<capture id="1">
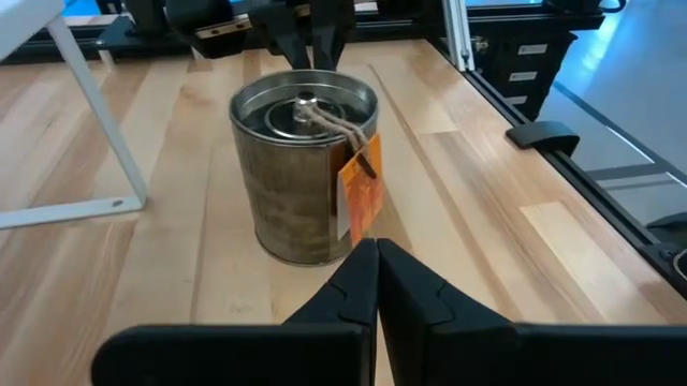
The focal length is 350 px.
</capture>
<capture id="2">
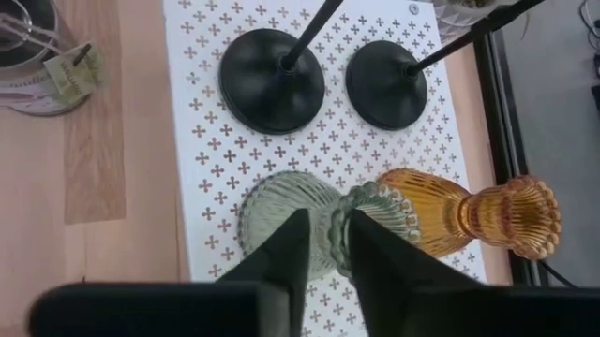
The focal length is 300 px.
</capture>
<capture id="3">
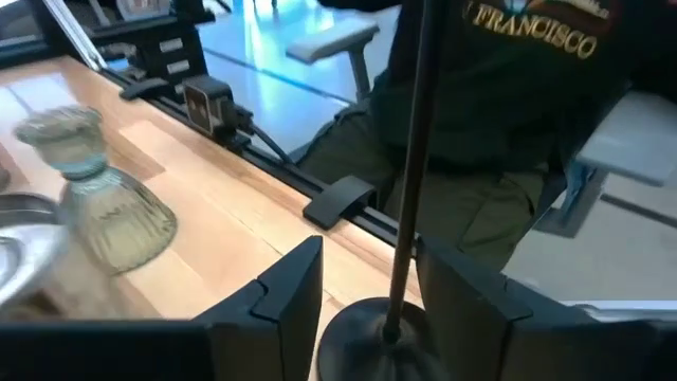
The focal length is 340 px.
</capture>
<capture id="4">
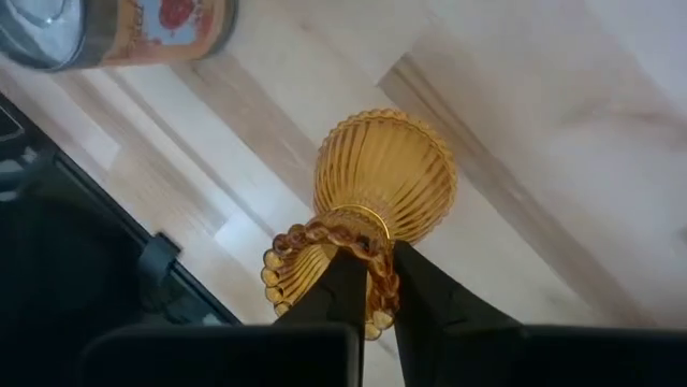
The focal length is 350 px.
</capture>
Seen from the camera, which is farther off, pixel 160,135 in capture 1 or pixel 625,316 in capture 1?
pixel 160,135 in capture 1

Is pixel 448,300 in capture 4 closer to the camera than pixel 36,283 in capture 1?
yes

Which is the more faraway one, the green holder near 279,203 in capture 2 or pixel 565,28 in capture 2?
pixel 565,28 in capture 2

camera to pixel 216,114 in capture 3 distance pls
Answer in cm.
33.0

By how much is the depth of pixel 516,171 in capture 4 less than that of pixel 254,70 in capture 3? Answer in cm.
281.6

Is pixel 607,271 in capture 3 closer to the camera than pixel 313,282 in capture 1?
no

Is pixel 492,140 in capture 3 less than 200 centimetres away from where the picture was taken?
yes

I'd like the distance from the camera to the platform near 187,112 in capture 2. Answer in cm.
17.6

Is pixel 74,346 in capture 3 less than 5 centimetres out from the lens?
yes

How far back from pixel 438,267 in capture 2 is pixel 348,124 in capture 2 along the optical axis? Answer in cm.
14.9

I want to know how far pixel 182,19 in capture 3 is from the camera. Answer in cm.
69.8

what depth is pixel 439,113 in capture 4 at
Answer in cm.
17.2

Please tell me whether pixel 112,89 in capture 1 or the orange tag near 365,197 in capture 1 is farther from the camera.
pixel 112,89 in capture 1

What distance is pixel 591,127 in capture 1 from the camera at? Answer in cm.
193.5

